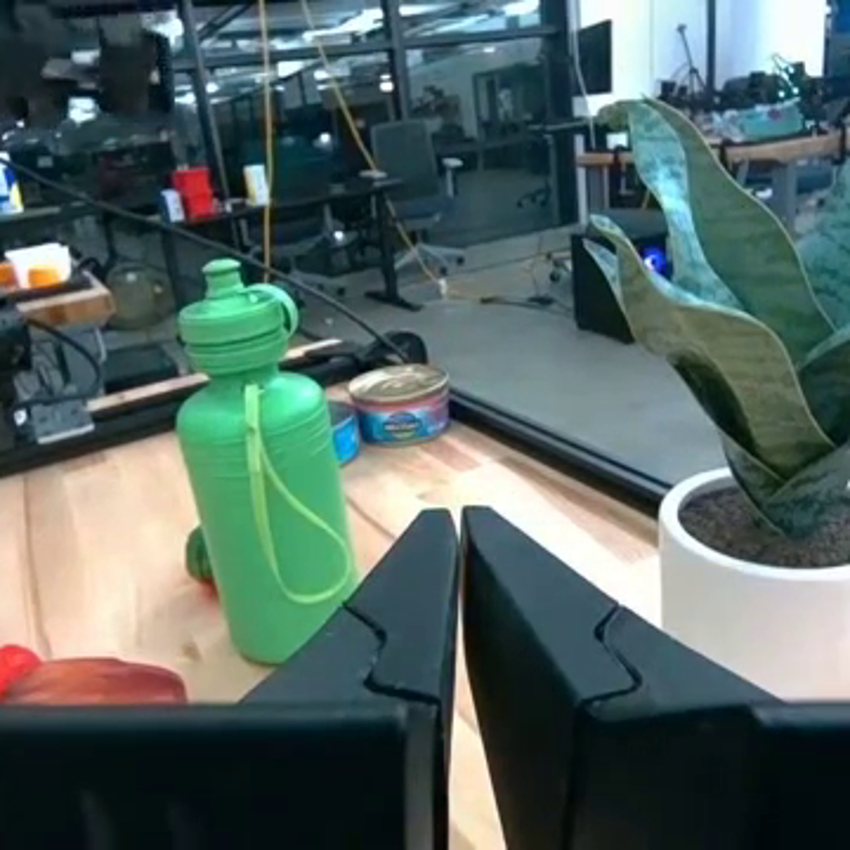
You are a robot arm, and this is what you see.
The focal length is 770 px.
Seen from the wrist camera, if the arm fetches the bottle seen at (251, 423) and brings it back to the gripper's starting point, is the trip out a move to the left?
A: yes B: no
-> A: yes
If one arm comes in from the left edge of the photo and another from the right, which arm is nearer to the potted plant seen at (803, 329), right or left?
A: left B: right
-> B: right
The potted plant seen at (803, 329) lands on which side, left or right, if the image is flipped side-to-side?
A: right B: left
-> B: left
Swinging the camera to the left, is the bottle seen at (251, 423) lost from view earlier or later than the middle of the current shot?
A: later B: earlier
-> A: later
